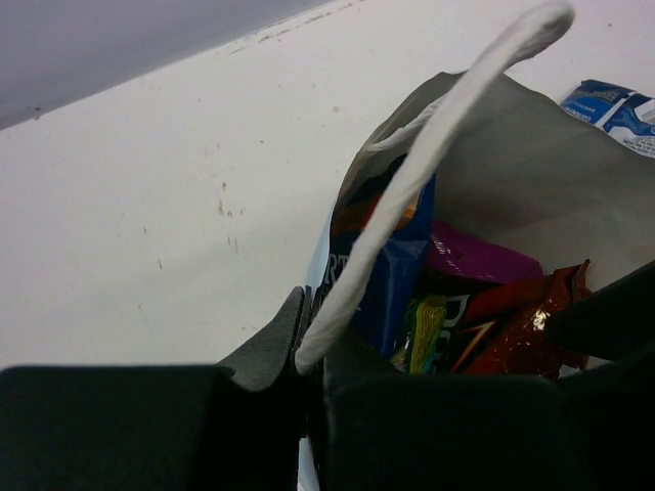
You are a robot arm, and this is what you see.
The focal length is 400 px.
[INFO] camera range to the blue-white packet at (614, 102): 39.0 cm
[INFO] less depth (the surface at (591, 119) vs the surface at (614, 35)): the surface at (591, 119)
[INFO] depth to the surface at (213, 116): 50.7 cm
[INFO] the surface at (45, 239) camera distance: 48.5 cm
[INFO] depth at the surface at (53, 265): 47.3 cm
